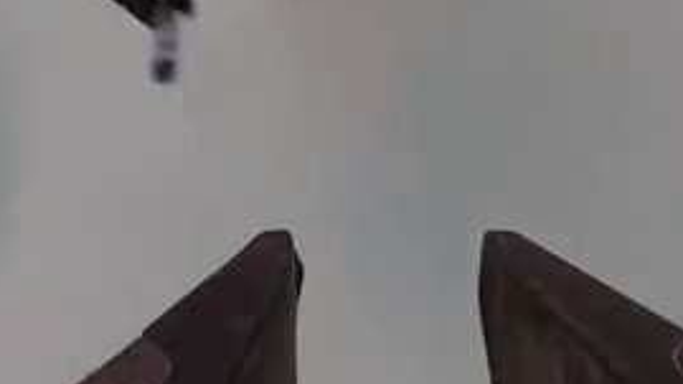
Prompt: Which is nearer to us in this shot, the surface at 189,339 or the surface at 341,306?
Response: The surface at 189,339.

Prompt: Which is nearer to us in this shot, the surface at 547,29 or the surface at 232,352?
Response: The surface at 232,352.

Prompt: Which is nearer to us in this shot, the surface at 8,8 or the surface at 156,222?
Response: The surface at 156,222.

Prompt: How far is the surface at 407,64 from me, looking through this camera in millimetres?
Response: Around 335 millimetres.

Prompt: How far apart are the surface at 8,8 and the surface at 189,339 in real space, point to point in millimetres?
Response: Around 469 millimetres.

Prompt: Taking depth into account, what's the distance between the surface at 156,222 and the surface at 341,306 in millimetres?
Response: Around 105 millimetres.

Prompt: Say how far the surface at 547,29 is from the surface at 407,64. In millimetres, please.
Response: Around 57 millimetres.

